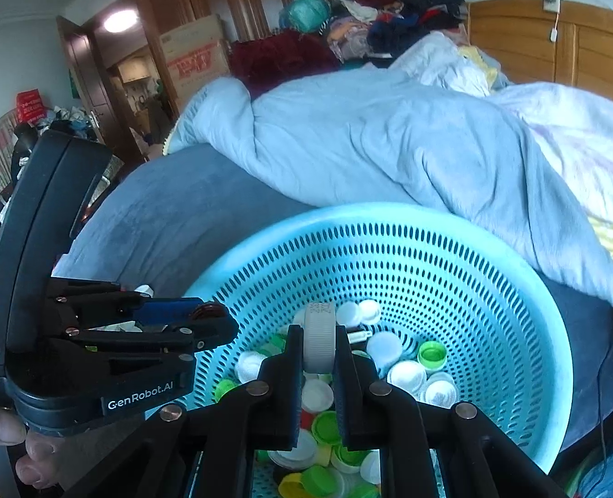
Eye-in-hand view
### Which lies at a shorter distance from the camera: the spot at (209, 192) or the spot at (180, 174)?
The spot at (209, 192).

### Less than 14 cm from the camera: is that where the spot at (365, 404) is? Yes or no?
Yes.

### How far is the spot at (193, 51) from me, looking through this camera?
134.0 cm.

